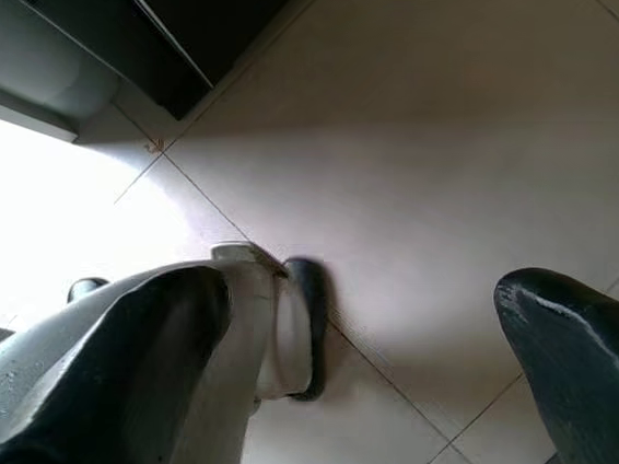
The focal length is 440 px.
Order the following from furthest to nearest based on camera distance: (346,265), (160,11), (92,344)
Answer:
(346,265)
(160,11)
(92,344)

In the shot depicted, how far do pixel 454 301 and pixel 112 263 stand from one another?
1.610 feet

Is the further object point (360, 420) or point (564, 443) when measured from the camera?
point (360, 420)

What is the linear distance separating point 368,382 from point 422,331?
106 mm

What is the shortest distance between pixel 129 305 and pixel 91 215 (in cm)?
63.4

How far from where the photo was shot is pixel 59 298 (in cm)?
64.6

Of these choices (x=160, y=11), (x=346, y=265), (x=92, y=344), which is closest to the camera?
(x=92, y=344)

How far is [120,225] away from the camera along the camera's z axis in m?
0.641

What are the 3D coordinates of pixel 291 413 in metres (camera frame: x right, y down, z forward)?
(-0.025, 0.257, 0.623)

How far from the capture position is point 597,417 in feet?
0.217

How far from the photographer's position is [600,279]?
60.0 cm

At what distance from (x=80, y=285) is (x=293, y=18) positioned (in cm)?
48.1

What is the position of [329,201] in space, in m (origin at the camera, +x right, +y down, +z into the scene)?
(0.029, -0.041, 0.619)

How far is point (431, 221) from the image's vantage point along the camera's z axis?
611mm

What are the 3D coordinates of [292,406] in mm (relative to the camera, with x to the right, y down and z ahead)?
(-23, 248, 623)

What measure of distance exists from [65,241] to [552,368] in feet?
2.268

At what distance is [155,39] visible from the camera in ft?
1.786

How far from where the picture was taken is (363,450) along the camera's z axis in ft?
2.028

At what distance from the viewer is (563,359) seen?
0.074 meters

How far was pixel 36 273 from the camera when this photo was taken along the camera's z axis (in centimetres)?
64.8

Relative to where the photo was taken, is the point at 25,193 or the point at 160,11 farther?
the point at 25,193

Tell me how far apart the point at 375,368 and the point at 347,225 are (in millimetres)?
204
